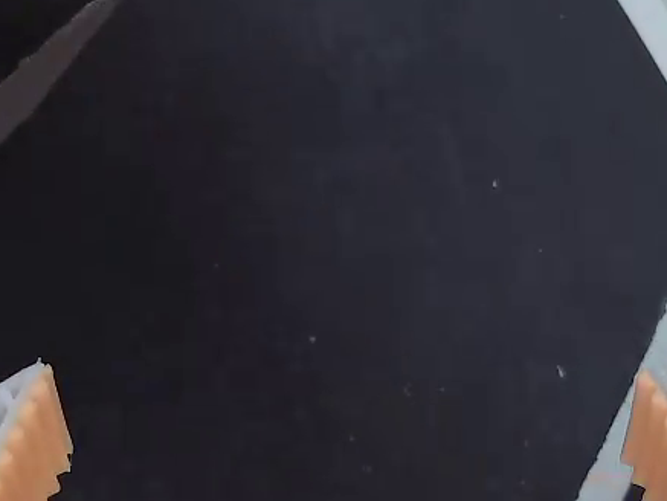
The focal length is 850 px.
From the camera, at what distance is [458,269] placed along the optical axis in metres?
0.334

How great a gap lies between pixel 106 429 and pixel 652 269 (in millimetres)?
331

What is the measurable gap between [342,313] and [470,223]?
0.086 meters

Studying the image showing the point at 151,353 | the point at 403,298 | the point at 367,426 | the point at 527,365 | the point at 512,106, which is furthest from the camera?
the point at 512,106

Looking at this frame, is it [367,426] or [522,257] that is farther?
[522,257]

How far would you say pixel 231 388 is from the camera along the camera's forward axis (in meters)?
0.250

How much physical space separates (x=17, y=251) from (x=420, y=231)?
0.531ft

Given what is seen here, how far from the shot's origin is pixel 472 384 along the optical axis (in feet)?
1.047

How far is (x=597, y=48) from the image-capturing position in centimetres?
47.6

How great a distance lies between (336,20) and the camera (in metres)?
0.330

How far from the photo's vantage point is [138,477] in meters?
0.221

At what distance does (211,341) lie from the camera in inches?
9.86

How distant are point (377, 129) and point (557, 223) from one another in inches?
4.50

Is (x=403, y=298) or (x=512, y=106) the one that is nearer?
(x=403, y=298)

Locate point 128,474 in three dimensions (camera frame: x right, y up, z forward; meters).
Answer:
(-0.057, -0.062, 0.220)

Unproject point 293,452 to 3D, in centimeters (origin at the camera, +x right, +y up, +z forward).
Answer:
(-1.3, -6.3, 25.8)

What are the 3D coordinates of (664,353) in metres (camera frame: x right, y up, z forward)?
(0.182, -0.057, 0.431)

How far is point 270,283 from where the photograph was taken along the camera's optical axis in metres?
0.271

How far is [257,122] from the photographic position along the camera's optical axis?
28.8cm

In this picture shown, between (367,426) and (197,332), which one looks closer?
(197,332)

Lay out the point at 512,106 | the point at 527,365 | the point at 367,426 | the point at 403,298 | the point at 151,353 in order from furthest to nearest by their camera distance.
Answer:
1. the point at 512,106
2. the point at 527,365
3. the point at 403,298
4. the point at 367,426
5. the point at 151,353

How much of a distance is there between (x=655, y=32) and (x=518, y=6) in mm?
206

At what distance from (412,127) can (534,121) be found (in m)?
0.093
